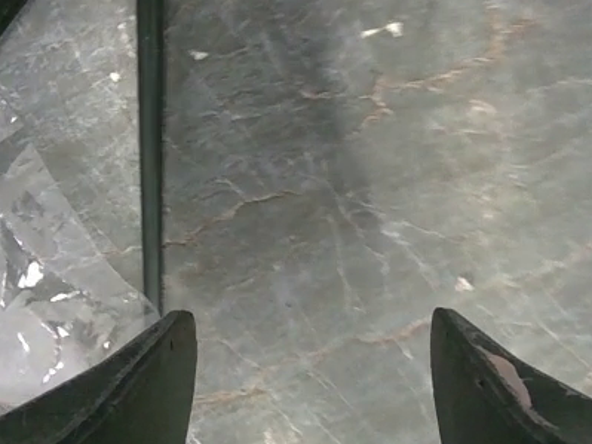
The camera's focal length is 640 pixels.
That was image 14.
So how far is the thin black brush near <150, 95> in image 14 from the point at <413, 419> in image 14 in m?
Best guess: 0.127 m.
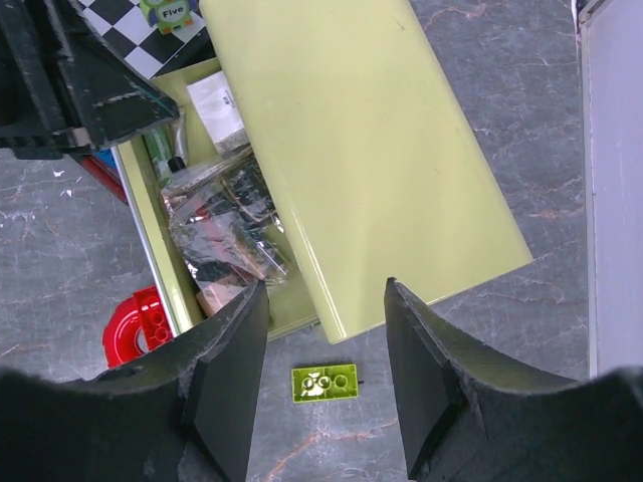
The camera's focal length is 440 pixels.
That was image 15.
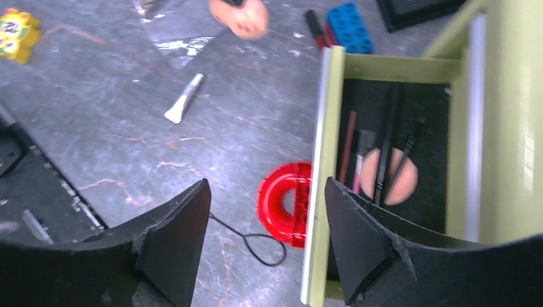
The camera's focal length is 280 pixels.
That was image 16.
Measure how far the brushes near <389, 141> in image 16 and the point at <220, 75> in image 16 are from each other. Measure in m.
Around 0.223 m.
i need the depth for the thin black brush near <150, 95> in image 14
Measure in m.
The thin black brush near <150, 95> in image 14 sits about 0.157 m away.
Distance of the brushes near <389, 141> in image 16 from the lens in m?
It's 0.287 m away.
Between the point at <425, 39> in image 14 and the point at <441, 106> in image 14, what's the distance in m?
Close to 0.017 m.
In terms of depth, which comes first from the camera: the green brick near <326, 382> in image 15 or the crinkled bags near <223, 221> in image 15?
I'd say the crinkled bags.
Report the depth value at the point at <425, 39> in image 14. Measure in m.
Around 0.156 m.
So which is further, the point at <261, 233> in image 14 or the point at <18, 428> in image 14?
The point at <261, 233> in image 14 is further.
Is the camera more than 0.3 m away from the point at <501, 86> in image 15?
Yes
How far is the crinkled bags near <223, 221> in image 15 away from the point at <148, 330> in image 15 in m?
I get 0.145 m.
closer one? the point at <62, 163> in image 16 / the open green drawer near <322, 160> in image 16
The open green drawer near <322, 160> in image 16, it seems.
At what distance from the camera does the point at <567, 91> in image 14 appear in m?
Roughly 0.162 m.
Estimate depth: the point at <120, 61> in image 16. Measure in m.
Maybe 0.386 m.
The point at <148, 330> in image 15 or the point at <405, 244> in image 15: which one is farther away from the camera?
It would be the point at <148, 330> in image 15.
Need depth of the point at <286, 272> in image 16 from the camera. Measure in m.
Looks like 0.324 m.
